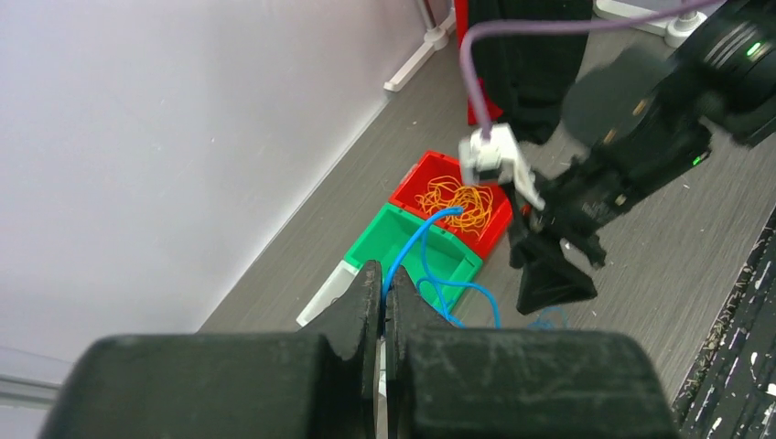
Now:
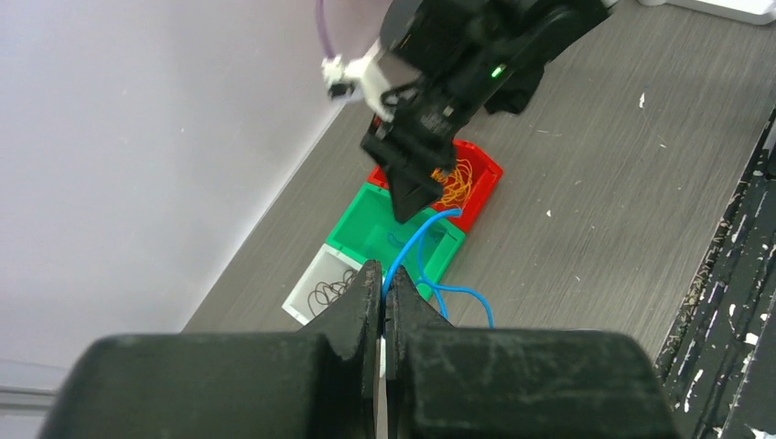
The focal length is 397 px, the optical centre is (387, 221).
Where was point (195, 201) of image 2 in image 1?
[218, 209]
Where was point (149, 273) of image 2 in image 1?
[168, 276]
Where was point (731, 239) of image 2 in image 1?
[754, 285]
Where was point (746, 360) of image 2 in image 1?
[767, 412]
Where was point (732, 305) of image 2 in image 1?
[754, 353]
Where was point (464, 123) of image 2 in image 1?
moved
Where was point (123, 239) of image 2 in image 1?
[147, 241]
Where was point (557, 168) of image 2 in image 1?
hidden
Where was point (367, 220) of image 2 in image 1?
[385, 240]
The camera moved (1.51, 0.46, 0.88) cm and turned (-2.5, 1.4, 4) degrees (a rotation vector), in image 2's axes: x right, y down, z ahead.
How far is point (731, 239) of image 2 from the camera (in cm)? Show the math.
In image 1: (754, 285)
Lens distortion: small
With the camera's turn undone = (754, 285) rotated by (2.5, -1.4, -4) degrees = (738, 241)
Shift in x = 738 - 731 = 7 px, too small to triangulate
Depth ~ 47.9 cm
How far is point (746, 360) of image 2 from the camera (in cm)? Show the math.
In image 1: (767, 412)
Lens distortion: small
With the camera's turn undone = (767, 412) rotated by (2.5, -1.4, -4) degrees = (753, 362)
Shift in x = 753 - 746 = 7 px, too small to triangulate
Depth ~ 42.5 cm
